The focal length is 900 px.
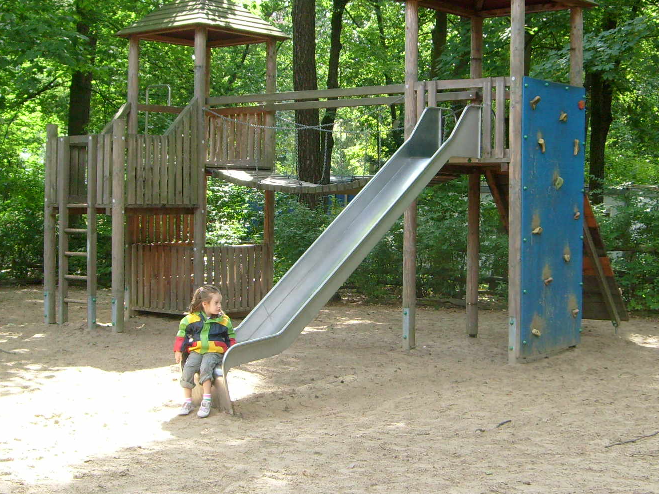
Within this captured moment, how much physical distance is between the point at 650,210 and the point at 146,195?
25.7 ft

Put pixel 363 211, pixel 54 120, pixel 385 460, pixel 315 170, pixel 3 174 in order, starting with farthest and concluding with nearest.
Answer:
pixel 54 120
pixel 3 174
pixel 315 170
pixel 363 211
pixel 385 460

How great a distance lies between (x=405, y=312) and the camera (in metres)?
10.4

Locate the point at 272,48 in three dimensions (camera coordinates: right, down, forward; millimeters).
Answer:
(-822, -2844, 12935)

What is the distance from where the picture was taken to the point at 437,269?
14.9m

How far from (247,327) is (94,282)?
4.39 meters

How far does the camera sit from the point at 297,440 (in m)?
6.40

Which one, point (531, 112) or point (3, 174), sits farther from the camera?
point (3, 174)

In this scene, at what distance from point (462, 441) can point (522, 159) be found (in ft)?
12.8

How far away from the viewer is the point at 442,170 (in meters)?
10.6

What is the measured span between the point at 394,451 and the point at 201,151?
6.80m

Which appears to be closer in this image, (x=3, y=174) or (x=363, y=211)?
(x=363, y=211)

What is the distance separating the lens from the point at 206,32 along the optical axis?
12086 millimetres

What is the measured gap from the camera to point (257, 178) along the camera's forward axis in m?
11.8

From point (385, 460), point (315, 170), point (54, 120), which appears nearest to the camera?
point (385, 460)

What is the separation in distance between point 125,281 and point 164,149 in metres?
2.87

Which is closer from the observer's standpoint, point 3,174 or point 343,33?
point 3,174

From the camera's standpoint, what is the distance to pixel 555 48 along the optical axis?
18310 mm

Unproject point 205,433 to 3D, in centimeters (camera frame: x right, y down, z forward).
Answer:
(-89, 133, 659)

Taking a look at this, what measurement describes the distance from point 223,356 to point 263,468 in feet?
5.00

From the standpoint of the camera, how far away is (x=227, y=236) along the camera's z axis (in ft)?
63.2

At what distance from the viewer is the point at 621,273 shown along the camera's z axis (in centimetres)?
1380

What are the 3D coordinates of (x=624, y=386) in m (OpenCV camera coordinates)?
(2.75, 1.31, 8.36)
